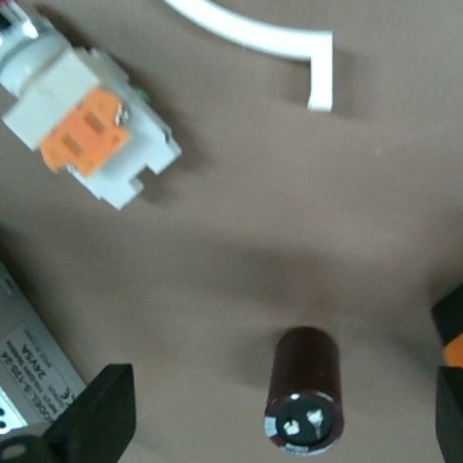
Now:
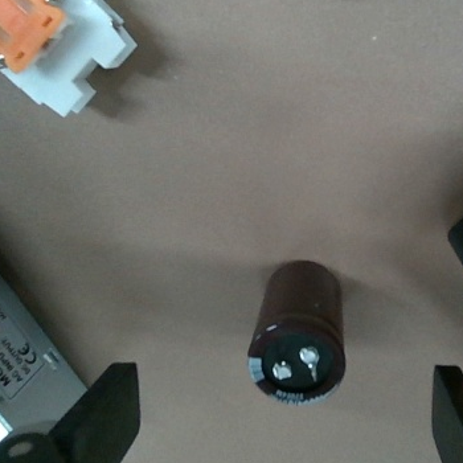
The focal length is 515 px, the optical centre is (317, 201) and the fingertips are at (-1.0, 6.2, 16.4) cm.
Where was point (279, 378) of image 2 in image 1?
[289, 433]
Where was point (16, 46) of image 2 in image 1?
[88, 157]
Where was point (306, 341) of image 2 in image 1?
[313, 405]
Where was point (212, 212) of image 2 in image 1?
[233, 282]
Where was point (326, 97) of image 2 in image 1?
[336, 195]
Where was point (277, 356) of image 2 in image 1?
[288, 416]
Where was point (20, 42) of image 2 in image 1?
[91, 155]
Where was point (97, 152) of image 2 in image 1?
[139, 231]
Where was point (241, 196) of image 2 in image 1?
[259, 271]
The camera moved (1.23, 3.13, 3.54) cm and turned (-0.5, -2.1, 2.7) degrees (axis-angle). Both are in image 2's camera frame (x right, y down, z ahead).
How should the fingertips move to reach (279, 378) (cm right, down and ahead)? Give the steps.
In image 1: (289, 433)
Lens distortion: small
Corrected for the turn = (289, 433) rotated by (0.5, 2.1, -2.7) degrees = (319, 428)
Disparity in y = 428 - 378 = 50 px
Pixels from centre = 428 - 201 = 227 px
Depth = (focal length * move down - pixels from centre * move ahead) / disparity = (515 * 3.13 - 227 * 3.54) / 50 = (1611.95 - 803.58) / 50 = 808.37 / 50 = 16.2 cm
Right of the camera = (x - centre x) * depth / focal length = (279 - 317) * 16.2 / 515 = -1.2 cm
Down from the camera = (y - centre y) * depth / focal length = (378 - 201) * 16.2 / 515 = 5.6 cm
From the fingertips = (right, down, depth) - fingertips = (-1.2, 5.6, 16.2) - (-1.0, 6.2, 16.4) = (-0.2, -0.6, -0.2) cm
Would closing now pinch that exact spot? yes
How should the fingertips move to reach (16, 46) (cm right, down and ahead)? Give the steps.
In image 1: (88, 157)
Lens distortion: small
Corrected for the turn = (88, 157) rotated by (0.5, 2.1, -2.7) degrees = (108, 163)
Disparity in y = 163 - 46 = 117 px
Pixels from centre = 163 - 201 = -38 px
Depth = (focal length * move down - pixels from centre * move ahead) / disparity = (515 * 3.13 - (-38) * 3.54) / 117 = (1611.95 - (-134.52)) / 117 = 1746.47 / 117 = 14.9 cm
Right of the camera = (x - centre x) * depth / focal length = (16 - 317) * 14.9 / 515 = -8.7 cm
Down from the camera = (y - centre y) * depth / focal length = (46 - 201) * 14.9 / 515 = -4.5 cm
From the fingertips = (right, down, depth) - fingertips = (-8.7, -4.5, 14.9) - (-1.0, 6.2, 16.4) = (-7.7, -10.7, -1.5) cm
Would closing now pinch that exact spot? no
